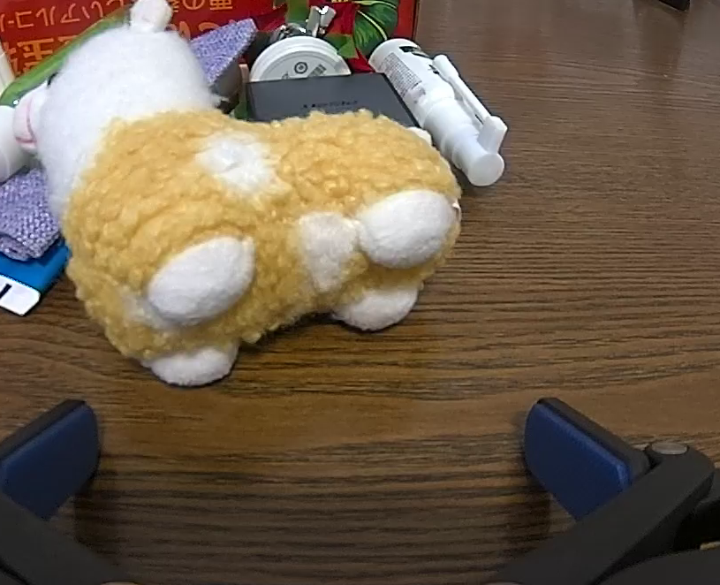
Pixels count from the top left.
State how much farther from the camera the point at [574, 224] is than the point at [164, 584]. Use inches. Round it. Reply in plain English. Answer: 4 in.
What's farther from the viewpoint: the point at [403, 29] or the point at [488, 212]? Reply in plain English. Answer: I think the point at [403, 29].
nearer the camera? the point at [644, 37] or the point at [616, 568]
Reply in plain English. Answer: The nearer one is the point at [616, 568].
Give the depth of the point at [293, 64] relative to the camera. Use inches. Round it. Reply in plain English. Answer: Estimated at 10 in.
